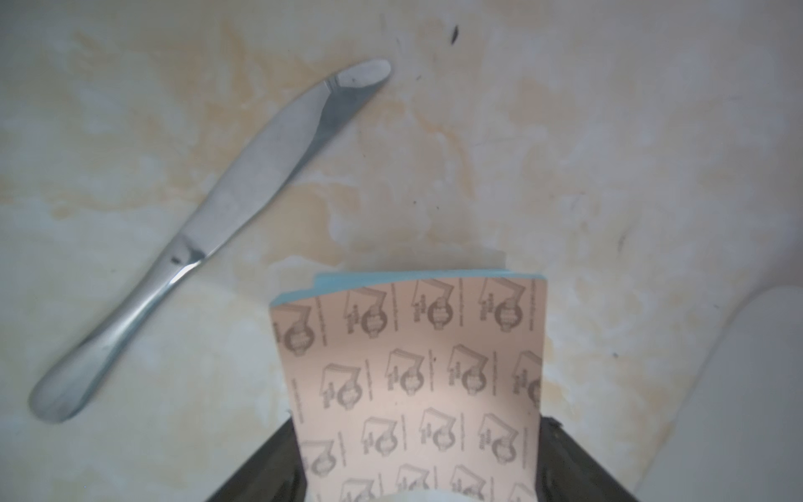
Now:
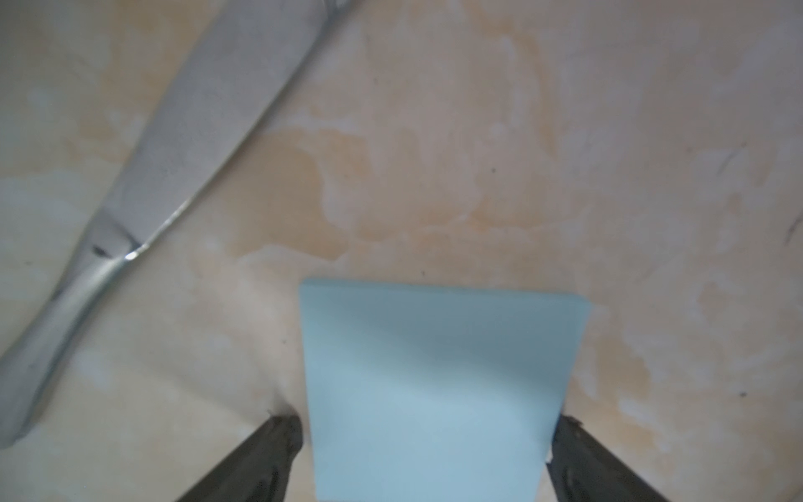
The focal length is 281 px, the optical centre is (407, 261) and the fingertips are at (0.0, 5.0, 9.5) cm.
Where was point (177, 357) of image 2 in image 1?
[216, 341]
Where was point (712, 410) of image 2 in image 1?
[598, 368]
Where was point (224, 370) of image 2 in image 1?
[250, 350]
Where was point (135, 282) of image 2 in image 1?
[192, 284]
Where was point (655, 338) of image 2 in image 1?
[551, 316]
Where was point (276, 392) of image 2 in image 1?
[290, 366]
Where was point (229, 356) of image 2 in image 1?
[256, 338]
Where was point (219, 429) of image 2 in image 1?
[241, 399]
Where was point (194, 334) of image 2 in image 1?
[231, 322]
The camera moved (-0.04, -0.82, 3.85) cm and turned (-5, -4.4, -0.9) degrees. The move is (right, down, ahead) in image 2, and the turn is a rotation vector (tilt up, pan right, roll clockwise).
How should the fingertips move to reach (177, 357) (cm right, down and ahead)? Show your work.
In image 1: (216, 341)
Lens distortion: small
With the camera's turn undone = (216, 341) rotated by (5, 4.4, 0.9) degrees = (248, 309)
Disparity in x = 248 - 177 = 71 px
Pixels from centre = 248 - 407 = -159 px
Depth = (focal length × move right - pixels from centre × move ahead) / disparity = (281 × (-0.04) - (-159) × 3.85) / 71 = (-11.24 - (-612.15)) / 71 = 600.91 / 71 = 8.5 cm
Right of the camera ≈ -7.0 cm
Down from the camera ≈ 2.7 cm
From the fingertips = (right, down, depth) - fingertips = (-7.0, 2.7, 8.5) - (0.0, 5.0, 9.5) = (-7.0, -2.3, -1.0) cm
Between the fingers? no
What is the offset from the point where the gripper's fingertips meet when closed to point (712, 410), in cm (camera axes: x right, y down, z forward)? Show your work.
In image 1: (598, 368)
Lens distortion: small
With the camera's turn undone = (598, 368) rotated by (5, 4.4, 0.9) degrees = (623, 349)
Disparity in x = 623 - 712 = -89 px
Pixels from centre = 623 - 407 = 216 px
Depth = (focal length × move right - pixels from centre × move ahead) / disparity = (281 × (-0.04) - 216 × 3.85) / (-89) = (-11.24 - 831.6) / (-89) = -842.84 / (-89) = 9.5 cm
Right of the camera ≈ 10.3 cm
Down from the camera ≈ 4.7 cm
From the fingertips = (right, down, depth) - fingertips = (10.3, 4.7, 9.5) - (0.0, 5.0, 9.5) = (10.3, -0.3, 0.0) cm
Between the fingers? no
